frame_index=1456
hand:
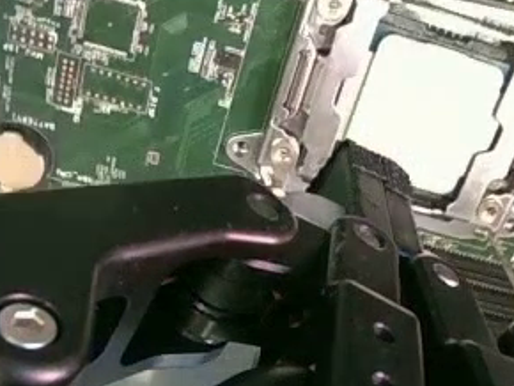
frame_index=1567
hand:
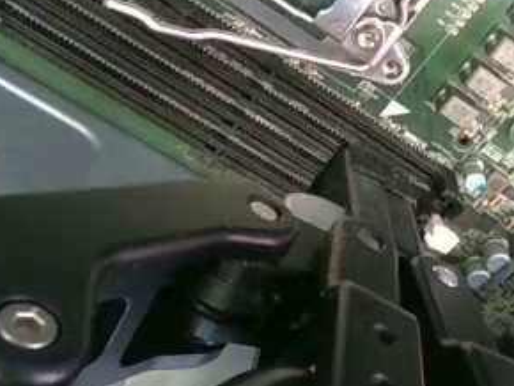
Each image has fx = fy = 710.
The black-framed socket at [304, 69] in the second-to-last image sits 0.204 m from the camera.
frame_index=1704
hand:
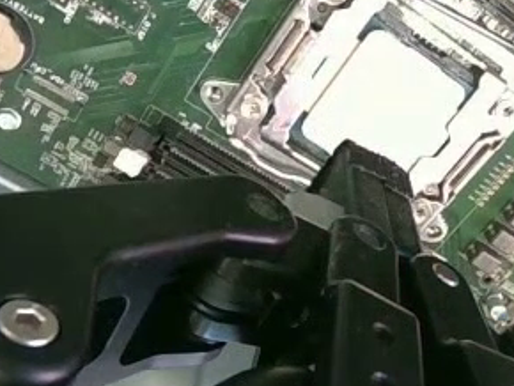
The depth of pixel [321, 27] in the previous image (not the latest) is 0.189 m.
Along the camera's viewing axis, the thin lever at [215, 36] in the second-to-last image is 0.199 m out.
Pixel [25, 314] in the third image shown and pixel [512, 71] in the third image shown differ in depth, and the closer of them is pixel [25, 314] in the third image shown.
